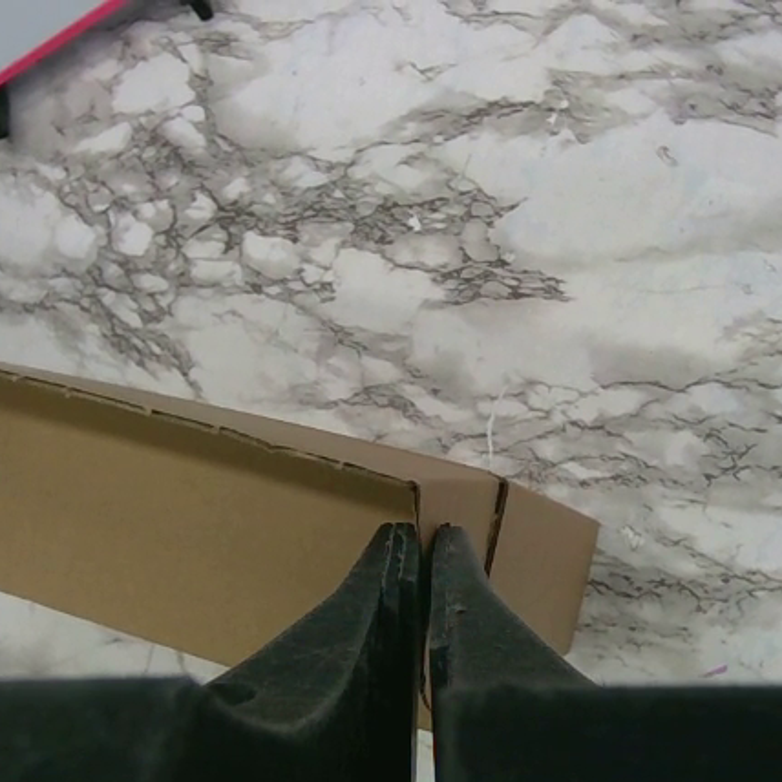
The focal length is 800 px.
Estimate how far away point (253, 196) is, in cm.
44.0
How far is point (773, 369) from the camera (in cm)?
34.7
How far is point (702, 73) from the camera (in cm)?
37.9
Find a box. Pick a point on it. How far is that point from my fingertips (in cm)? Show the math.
Where the fingertips would meet: at (428, 544), depth ≈ 14.9 cm
Box: at (174, 516), depth ≈ 20.6 cm
Ahead = object depth − fingertip depth = 20.6 − 14.9 = 5.7 cm
Right of the fingertips ≈ -6.8 cm
Down from the fingertips ≈ 0.0 cm
Straight-line distance = √(ahead² + right² + down²) = √(5.7² + (-6.8)² + 0.0²) = 8.9 cm
